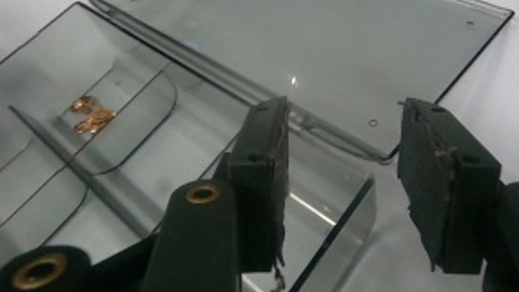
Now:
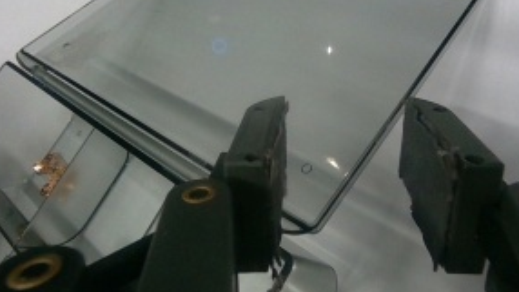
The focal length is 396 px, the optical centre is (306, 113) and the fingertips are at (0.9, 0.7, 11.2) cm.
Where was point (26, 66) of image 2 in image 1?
[101, 8]
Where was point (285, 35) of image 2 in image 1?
[330, 32]
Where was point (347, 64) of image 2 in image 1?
[384, 64]
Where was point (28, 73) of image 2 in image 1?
[103, 15]
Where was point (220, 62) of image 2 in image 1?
[267, 43]
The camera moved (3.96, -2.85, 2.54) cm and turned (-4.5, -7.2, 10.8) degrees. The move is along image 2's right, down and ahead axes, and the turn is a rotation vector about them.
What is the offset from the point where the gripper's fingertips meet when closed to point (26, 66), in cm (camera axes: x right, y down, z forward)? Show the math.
In image 1: (101, 8)
Lens distortion: small
Without the rotation = (101, 8) rotated by (4.5, 7.2, -10.8) degrees = (139, 16)
Shift in x = 139 − 26 = 113 px
Pixels from centre = 139 − 306 = -167 px
Depth = (focal length × move right − pixels from centre × move ahead) ÷ shift = (396 × 3.96 − (-167) × 2.54) ÷ 113 = (1568.16 − (-424.18)) ÷ 113 = 1992.34 ÷ 113 = 17.6 cm
Right of the camera ≈ -12.6 cm
Down from the camera ≈ -2.1 cm
From the fingertips = (right, down, depth) − fingertips = (-12.6, -2.1, 17.6) − (0.9, 0.7, 11.2) = (-13.5, -2.8, 6.4) cm
If I closed now, would that point be between the fingertips? no
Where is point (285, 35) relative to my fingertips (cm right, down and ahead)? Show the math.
In image 1: (330, 32)
Lens distortion: small
Without the rotation = (330, 32) rotated by (4.5, 7.2, -10.8) degrees = (362, -10)
Shift in x = 362 − 285 = 77 px
Pixels from centre = 362 − 306 = 56 px
Depth = (focal length × move right − pixels from centre × move ahead) ÷ shift = (396 × 3.96 − 56 × 2.54) ÷ 77 = (1568.16 − 142.24) ÷ 77 = 1425.92 ÷ 77 = 18.5 cm
Right of the camera = (x − centre x) × depth ÷ focal length = (285 − 306) × 18.5 ÷ 396 = -1.0 cm
Down from the camera = (y − centre y) × depth ÷ focal length = (35 − 113) × 18.5 ÷ 396 = -3.6 cm
From the fingertips = (right, down, depth) − fingertips = (-1.0, -3.6, 18.5) − (0.9, 0.7, 11.2) = (-1.9, -4.3, 7.3) cm
If I closed now, would that point be between the fingertips? no
